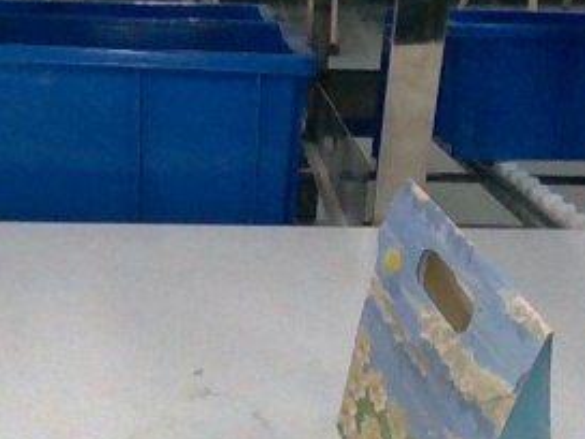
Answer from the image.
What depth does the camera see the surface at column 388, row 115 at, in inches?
roughly 25.7 in

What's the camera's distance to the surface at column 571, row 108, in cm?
roughly 108.9 cm

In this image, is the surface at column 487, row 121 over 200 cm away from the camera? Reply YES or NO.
NO

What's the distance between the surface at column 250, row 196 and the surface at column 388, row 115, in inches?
roughly 6.0 in

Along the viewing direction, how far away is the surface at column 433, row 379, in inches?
roughly 15.2 in

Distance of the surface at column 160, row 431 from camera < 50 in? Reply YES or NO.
YES

